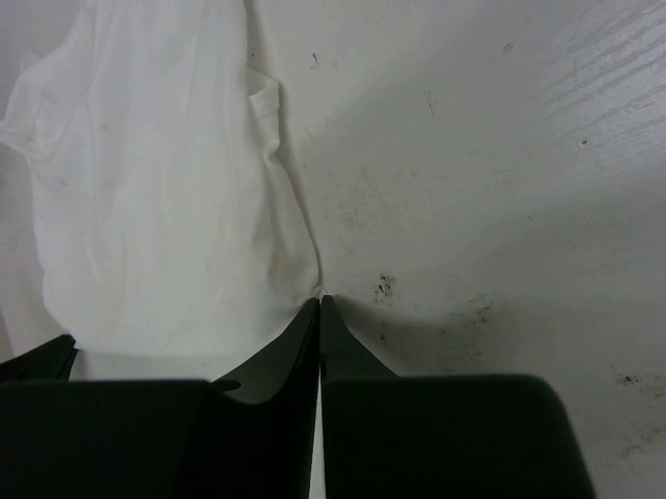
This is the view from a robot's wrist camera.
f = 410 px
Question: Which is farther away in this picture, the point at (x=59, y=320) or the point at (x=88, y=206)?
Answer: Depth comparison of the point at (x=59, y=320) and the point at (x=88, y=206): the farther is the point at (x=59, y=320).

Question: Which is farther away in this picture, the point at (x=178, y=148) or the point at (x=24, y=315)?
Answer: Depth comparison of the point at (x=178, y=148) and the point at (x=24, y=315): the farther is the point at (x=24, y=315).

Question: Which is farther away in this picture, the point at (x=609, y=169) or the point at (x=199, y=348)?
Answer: Depth comparison of the point at (x=609, y=169) and the point at (x=199, y=348): the farther is the point at (x=199, y=348).

